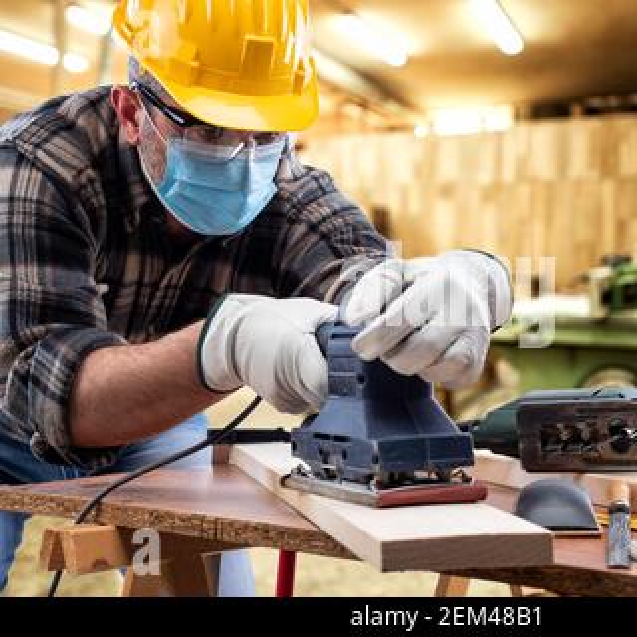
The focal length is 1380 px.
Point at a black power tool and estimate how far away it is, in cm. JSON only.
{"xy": [584, 428], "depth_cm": 156.1}
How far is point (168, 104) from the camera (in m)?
1.855
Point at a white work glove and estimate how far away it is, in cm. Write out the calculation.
Position in the image: (430, 315)
Opposite edges: (345, 321), (510, 301)
Size in the image = √((510 - 345)² + (321 - 301)²) = 166 px
Actual size ≈ 17.5 cm
Distance = focal length × actual size / size in the image = 1380 × 17.5 / 166 = 145.5 cm
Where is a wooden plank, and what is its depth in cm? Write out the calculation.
Position in the image: (407, 524)
Opposite edges: (231, 460), (550, 560)
Size in the image = √((550 - 231)² + (560 - 460)²) = 334 px
Actual size ≈ 30.9 cm
Distance = focal length × actual size / size in the image = 1380 × 30.9 / 334 = 127.7 cm
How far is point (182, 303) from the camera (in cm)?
215.4
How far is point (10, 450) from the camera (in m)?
2.073
